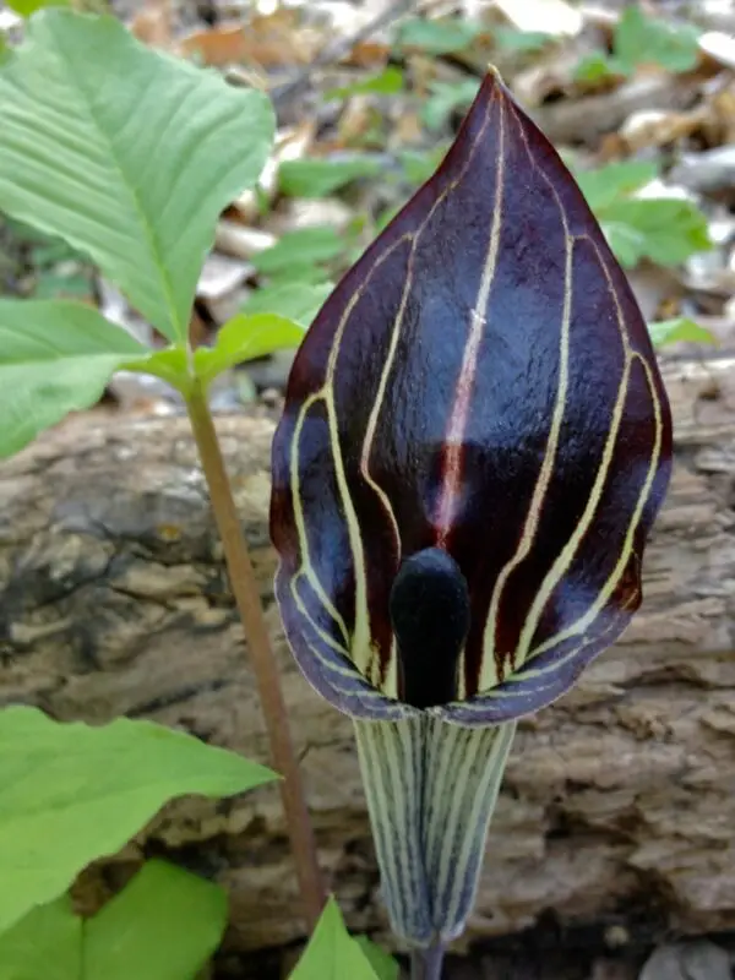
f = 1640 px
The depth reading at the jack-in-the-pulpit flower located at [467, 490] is 29.3cm.
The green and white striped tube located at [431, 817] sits 31.3cm from the camera.
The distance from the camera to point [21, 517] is 41.2cm.
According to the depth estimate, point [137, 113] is 36.6cm from the camera.
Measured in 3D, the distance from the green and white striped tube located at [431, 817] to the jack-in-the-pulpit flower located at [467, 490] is 6.6cm.
